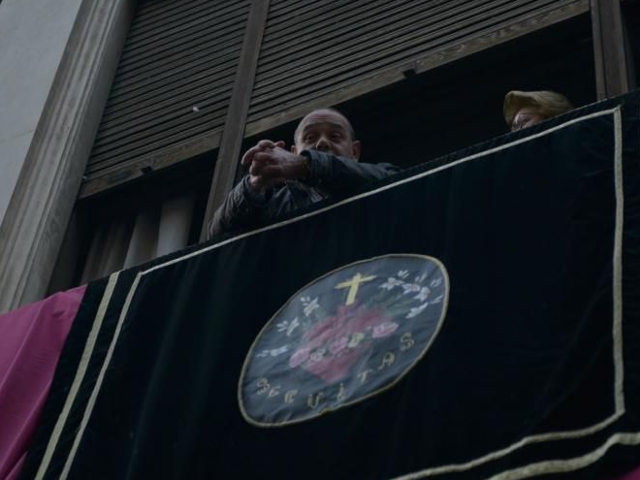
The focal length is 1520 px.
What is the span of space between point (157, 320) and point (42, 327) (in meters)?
0.59

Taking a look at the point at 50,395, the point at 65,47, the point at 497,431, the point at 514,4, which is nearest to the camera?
the point at 497,431

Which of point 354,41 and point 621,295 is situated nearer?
point 621,295

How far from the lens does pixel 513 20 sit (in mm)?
7058

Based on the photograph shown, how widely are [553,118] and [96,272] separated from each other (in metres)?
2.76

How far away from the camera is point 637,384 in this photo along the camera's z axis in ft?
14.3

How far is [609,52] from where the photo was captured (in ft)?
21.5

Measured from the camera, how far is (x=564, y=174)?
530 cm

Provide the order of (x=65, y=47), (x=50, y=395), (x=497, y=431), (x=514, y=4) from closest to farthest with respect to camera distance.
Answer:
(x=497, y=431) → (x=50, y=395) → (x=514, y=4) → (x=65, y=47)

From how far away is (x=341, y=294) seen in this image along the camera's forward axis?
5.49 meters

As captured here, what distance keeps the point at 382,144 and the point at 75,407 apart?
2.37m

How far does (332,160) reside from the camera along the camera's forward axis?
5.96 m

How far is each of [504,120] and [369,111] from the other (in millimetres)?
654

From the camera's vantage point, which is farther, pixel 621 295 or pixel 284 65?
pixel 284 65

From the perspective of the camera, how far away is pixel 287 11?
26.9 ft

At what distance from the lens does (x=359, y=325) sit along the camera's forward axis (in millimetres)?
5285

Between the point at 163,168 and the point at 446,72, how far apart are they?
1.54 m

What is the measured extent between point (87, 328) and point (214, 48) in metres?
2.57

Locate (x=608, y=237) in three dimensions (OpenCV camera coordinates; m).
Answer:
(0.94, -0.01, 4.92)

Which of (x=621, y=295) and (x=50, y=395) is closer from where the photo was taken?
(x=621, y=295)

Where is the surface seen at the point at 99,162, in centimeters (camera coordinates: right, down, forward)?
(-115, -41, 796)

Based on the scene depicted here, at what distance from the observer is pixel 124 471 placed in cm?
535

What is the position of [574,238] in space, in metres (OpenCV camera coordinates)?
(0.84, -0.01, 4.99)
